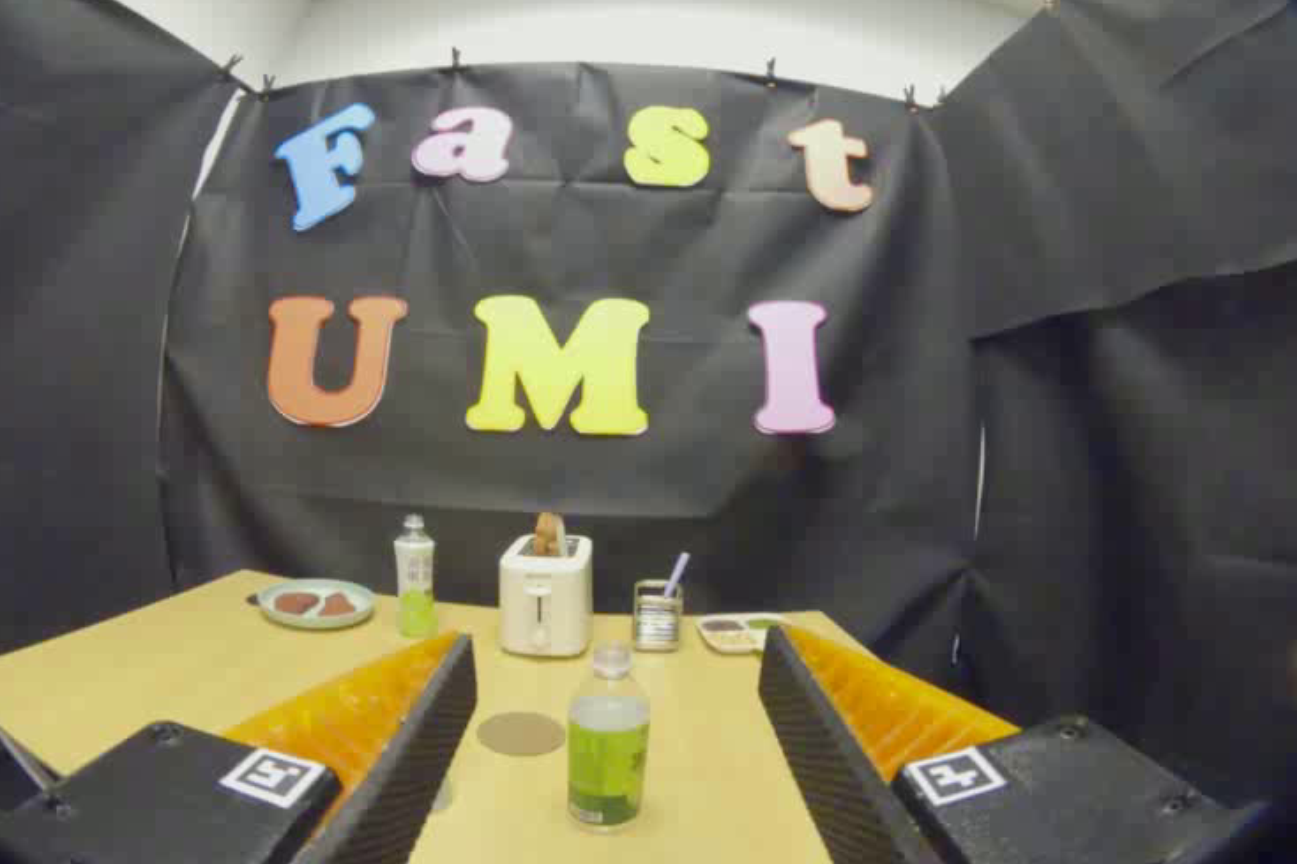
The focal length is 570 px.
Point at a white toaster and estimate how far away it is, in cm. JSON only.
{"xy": [546, 596], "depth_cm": 75.9}
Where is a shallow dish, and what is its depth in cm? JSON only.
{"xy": [734, 633], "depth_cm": 83.4}
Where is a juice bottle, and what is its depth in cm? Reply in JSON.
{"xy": [608, 741], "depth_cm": 33.6}
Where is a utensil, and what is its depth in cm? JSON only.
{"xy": [677, 573], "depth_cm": 89.8}
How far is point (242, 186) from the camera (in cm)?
107.4
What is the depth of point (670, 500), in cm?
105.5
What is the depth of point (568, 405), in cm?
108.1
